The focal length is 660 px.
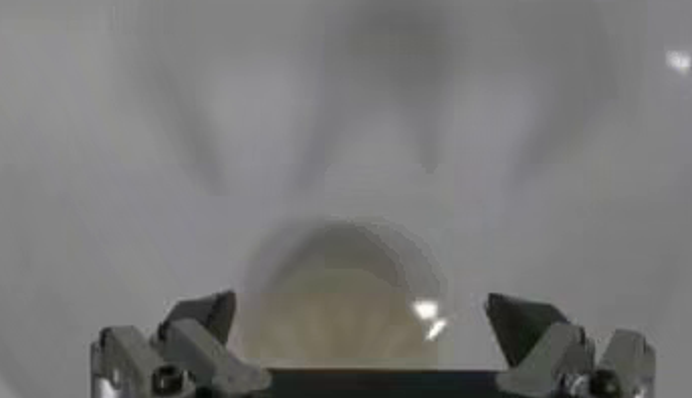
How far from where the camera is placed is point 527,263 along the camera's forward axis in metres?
0.302

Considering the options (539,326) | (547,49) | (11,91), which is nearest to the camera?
(539,326)

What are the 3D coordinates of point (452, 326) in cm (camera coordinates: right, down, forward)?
(4.8, 5.6, 30.1)

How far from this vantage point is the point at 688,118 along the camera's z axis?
0.293 metres

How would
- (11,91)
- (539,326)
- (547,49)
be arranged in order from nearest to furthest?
(539,326)
(11,91)
(547,49)

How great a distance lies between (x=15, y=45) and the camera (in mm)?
264

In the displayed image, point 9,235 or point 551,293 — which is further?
point 551,293

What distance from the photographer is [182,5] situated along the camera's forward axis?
0.912ft

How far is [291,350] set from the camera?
29.4 cm

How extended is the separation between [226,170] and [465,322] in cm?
12.6

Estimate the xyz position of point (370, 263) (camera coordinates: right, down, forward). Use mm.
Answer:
(11, 28, 297)

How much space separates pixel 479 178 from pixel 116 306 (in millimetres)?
168

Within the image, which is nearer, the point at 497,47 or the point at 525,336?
the point at 525,336

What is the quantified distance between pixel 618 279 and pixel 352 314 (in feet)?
0.399

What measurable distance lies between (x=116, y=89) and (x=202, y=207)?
62 mm

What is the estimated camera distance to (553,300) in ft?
0.998

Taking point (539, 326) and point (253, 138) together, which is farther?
point (253, 138)

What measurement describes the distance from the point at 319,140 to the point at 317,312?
7.5cm

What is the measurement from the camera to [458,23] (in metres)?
0.289

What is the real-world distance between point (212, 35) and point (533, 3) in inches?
5.58

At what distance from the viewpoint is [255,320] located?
29.2cm

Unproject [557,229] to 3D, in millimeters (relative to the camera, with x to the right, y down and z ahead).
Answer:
(95, 13, 301)

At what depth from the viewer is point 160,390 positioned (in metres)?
0.146
